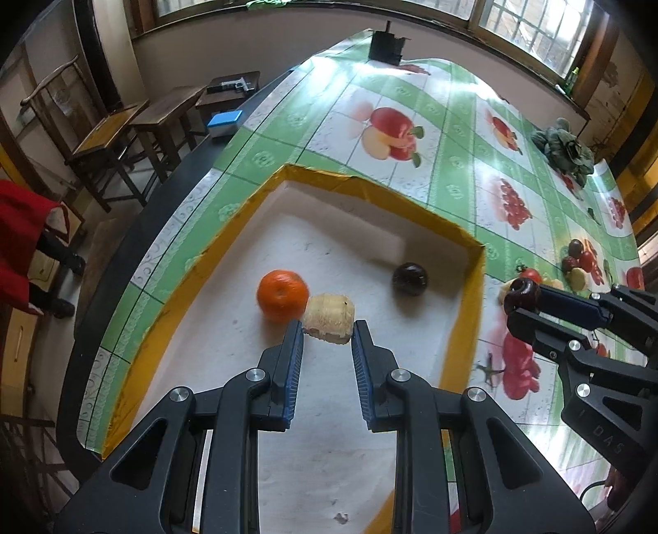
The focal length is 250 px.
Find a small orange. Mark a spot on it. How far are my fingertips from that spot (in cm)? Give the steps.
Where the fingertips would meet: pixel (325, 334), depth: about 13.1 cm
Small orange: pixel (282, 295), depth: about 15.8 cm
Ahead = object depth - fingertip depth = 15.8 - 13.1 = 2.7 cm
Right of the fingertips: about -2.7 cm
Down from the fingertips: about -1.7 cm
Straight-line distance = sqrt(ahead^2 + right^2 + down^2) = sqrt(2.7^2 + (-2.7)^2 + (-1.7)^2) = 4.2 cm
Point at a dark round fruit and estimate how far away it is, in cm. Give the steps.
Location: (410, 277)
Edges: (404, 293), (416, 263)
Size in the image = sqrt((416 - 404)^2 + (293 - 263)^2) = 32 px
True size: about 2.4 cm
Depth = focal length * true size / size in the image = 250 * 2.4 / 32 = 18.8 cm
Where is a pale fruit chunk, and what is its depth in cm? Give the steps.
Location: (327, 319)
Edges: (304, 315), (353, 321)
Size in the image = sqrt((353 - 304)^2 + (321 - 315)^2) = 49 px
True size: about 2.3 cm
Depth = focal length * true size / size in the image = 250 * 2.3 / 49 = 11.7 cm
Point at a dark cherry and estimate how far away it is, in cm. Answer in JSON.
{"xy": [524, 291], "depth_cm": 11.5}
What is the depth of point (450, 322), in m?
0.189
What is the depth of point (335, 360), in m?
0.172
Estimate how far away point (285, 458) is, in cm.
13.8
